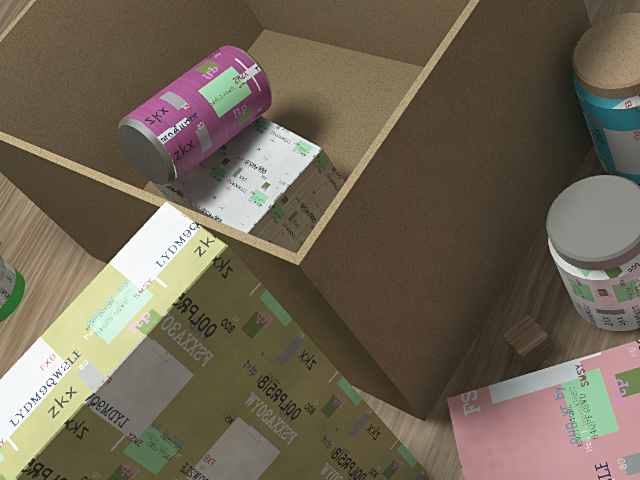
lens-to-spot at [193, 465] distance: 55 centimeters
shallower of the box at pixel [262, 185] and the jar at pixel [599, 249]: the jar
the spot at [193, 465]–the jar at pixel [599, 249] distance: 29 centimeters
distance from camera to the spot at [21, 56]: 86 centimeters
